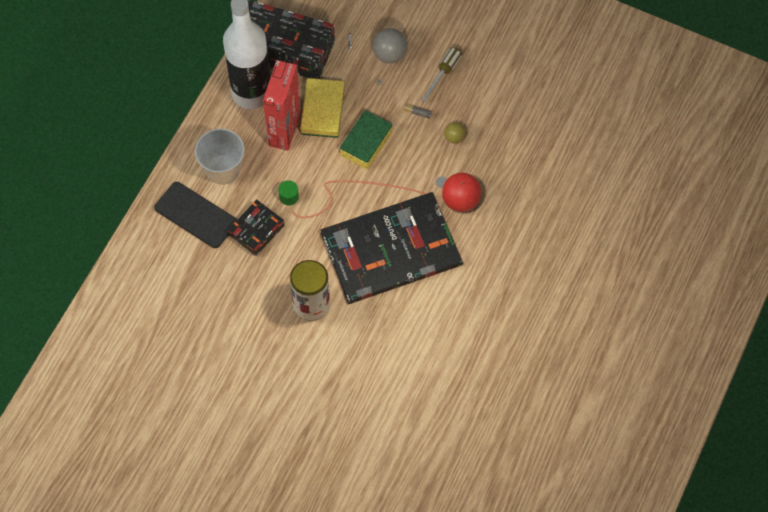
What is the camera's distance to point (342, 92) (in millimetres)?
2987

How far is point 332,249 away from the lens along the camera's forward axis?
2864mm

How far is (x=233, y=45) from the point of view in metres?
2.817

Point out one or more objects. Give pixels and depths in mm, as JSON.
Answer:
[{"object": "phone", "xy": [195, 214], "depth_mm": 2900}, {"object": "box", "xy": [282, 105], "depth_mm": 2806}]

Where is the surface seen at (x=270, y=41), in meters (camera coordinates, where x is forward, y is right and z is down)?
(2.984, -0.211, -0.401)

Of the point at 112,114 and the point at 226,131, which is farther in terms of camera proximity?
the point at 112,114

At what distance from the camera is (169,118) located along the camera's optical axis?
147.48 inches

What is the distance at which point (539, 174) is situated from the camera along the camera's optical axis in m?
2.947

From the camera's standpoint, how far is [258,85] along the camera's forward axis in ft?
9.602

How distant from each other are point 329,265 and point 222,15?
3.917ft

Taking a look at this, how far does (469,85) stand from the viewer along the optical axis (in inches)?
119.01

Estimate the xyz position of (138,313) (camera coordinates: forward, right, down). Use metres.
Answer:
(2.831, -0.436, 0.101)

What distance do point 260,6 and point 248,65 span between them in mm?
208

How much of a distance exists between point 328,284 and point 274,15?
575mm

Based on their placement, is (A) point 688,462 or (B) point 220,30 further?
(B) point 220,30

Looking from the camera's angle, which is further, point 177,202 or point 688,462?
point 177,202

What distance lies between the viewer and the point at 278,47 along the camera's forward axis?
9.771 ft

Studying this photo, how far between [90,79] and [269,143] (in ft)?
3.231
